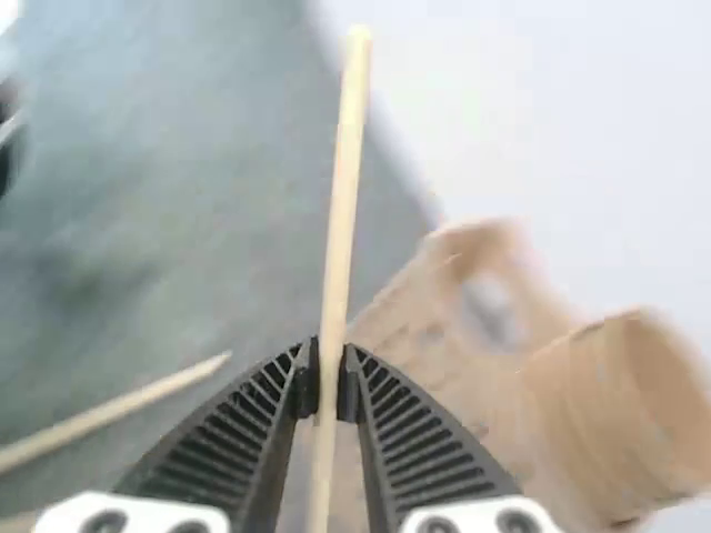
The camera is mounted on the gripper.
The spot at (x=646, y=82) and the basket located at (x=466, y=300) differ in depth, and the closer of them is the spot at (x=646, y=82).
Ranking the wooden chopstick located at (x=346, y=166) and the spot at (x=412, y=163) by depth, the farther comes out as the spot at (x=412, y=163).
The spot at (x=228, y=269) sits 0.371 m from the camera.
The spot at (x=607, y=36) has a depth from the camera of 0.412 m.
